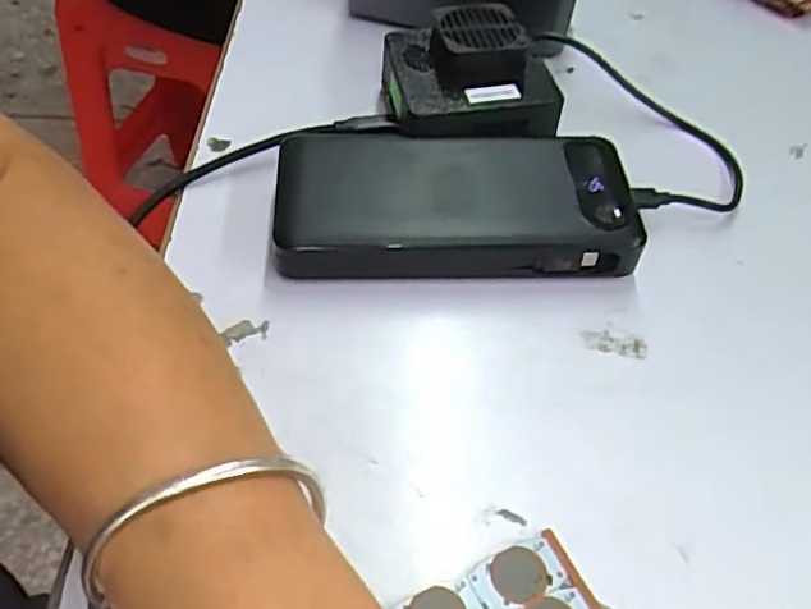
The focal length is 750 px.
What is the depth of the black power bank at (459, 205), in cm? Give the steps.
Edges: (274, 205), (636, 205)
Physical span ≈ 16.4 cm
Span in pixels = 636 - 274 = 362 px
Depth = focal length * physical span / span in pixels = 750 * 16.4 / 362 = 34.0 cm
